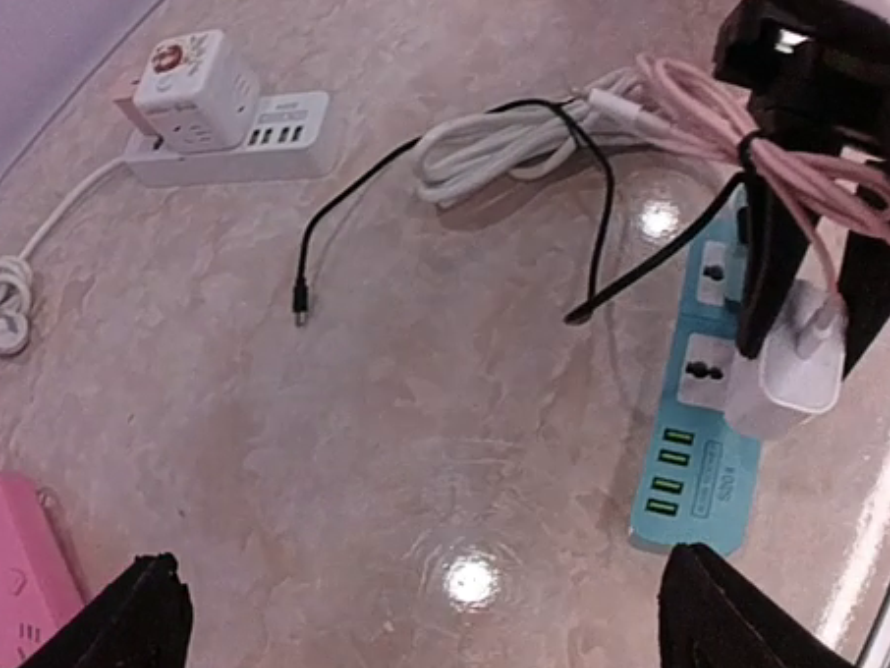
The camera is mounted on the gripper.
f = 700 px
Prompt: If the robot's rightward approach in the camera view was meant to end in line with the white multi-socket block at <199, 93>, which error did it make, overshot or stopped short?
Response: overshot

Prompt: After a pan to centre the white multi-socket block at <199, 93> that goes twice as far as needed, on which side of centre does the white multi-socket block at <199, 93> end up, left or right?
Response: right

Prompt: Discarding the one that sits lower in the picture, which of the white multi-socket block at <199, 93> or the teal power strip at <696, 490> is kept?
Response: the white multi-socket block

